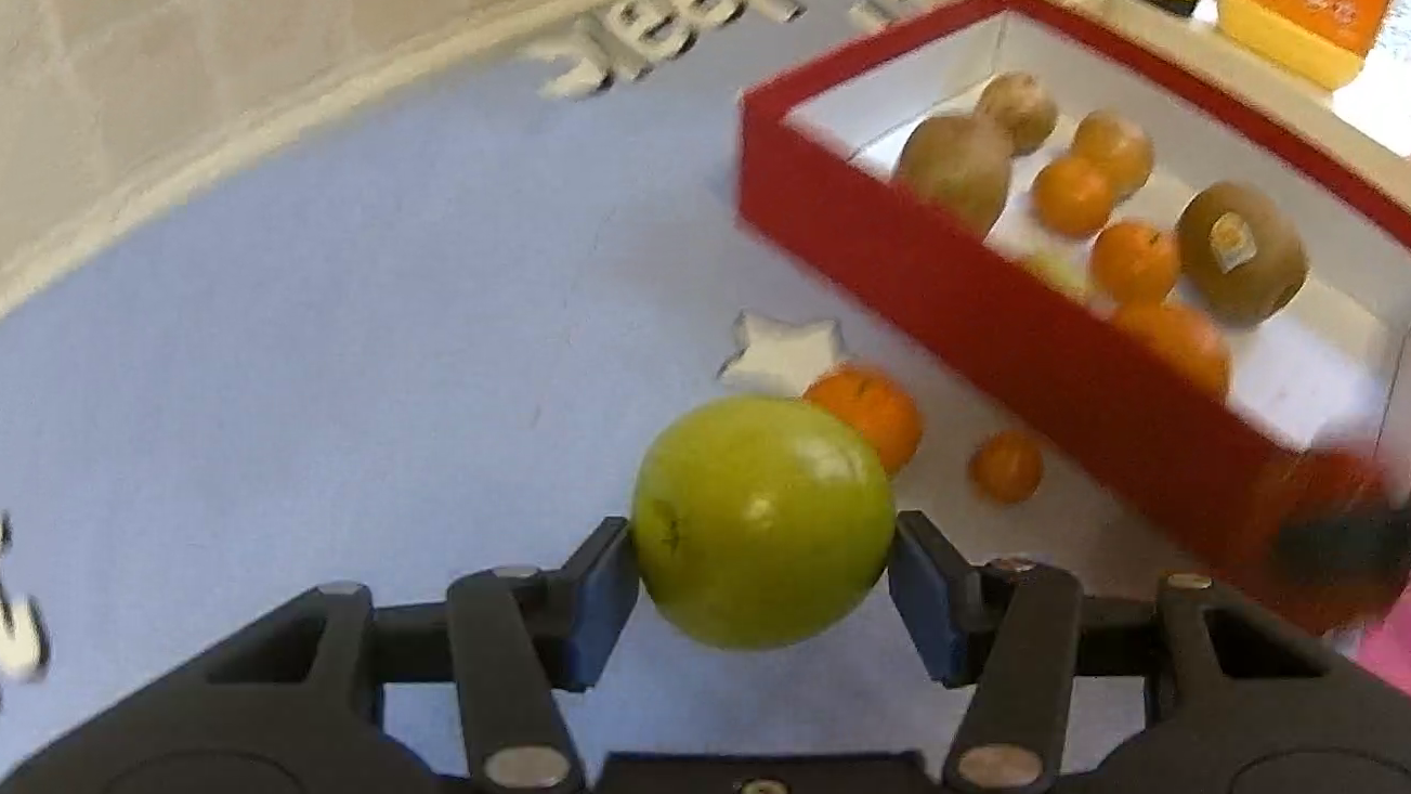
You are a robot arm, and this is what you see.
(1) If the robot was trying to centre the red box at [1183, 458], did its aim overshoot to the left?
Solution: Yes
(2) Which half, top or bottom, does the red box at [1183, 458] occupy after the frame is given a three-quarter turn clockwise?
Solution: Top
